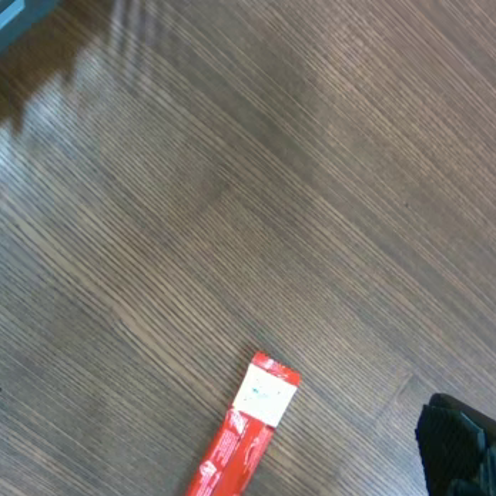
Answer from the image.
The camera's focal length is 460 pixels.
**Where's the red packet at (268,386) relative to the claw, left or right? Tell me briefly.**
Measured against the claw, the red packet lies right.

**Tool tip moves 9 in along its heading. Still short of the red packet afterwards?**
No

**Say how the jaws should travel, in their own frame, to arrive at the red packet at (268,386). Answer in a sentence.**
Move 1.7 in to the right, 4.1 in down and 5.0 in forward.

